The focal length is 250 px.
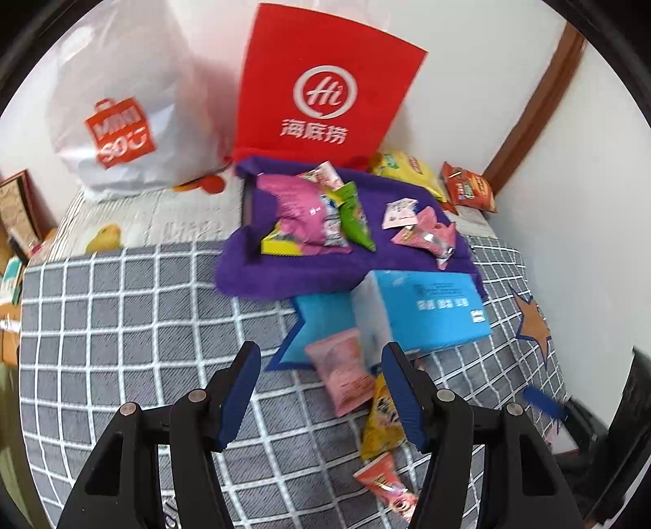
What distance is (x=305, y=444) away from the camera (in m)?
0.184

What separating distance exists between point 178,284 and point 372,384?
8.38 inches

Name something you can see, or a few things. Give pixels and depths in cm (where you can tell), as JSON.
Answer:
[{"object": "red paper bag", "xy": [326, 90], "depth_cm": 26.2}, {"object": "pale pink packet", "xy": [344, 370], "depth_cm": 21.4}, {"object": "purple cloth tray", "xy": [309, 269], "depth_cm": 24.3}, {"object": "white plastic bag", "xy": [122, 118]}, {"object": "yellow packet", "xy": [383, 423], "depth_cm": 18.3}, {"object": "blue tissue box", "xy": [435, 313], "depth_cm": 23.0}]

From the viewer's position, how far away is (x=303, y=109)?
0.283 m

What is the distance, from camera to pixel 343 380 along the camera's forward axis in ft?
0.694

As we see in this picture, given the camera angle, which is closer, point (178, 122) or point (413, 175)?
point (178, 122)

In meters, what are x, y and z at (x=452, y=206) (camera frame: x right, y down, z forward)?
(0.307, -0.178, 0.508)

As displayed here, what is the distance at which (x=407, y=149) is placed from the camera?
1.625 feet

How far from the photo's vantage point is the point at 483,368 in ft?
0.927

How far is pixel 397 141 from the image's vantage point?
18.66 inches

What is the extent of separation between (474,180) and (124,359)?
0.770 meters

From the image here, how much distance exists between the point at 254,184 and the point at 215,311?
0.650 feet

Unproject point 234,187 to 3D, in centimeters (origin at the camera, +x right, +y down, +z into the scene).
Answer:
(-12.9, -14.1, 33.7)

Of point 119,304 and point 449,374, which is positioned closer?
point 119,304

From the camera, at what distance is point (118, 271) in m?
0.204

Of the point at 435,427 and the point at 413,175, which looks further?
the point at 413,175

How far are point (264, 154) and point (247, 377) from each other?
33.6 cm

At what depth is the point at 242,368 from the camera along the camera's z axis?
91mm
